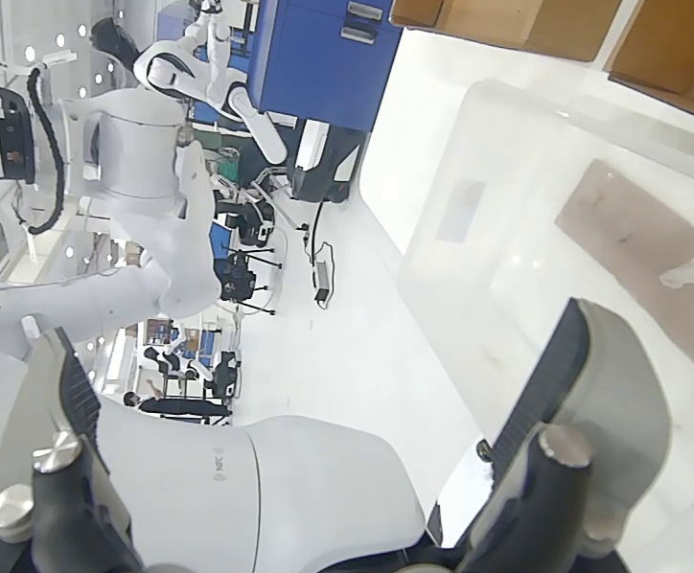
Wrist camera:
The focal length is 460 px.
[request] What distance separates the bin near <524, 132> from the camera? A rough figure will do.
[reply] 42 cm
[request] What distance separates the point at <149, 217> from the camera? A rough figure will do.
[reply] 43 cm
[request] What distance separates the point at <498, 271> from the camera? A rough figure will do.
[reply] 47 cm
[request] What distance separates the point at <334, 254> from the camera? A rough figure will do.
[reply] 277 cm
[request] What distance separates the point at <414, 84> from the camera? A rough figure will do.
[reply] 66 cm
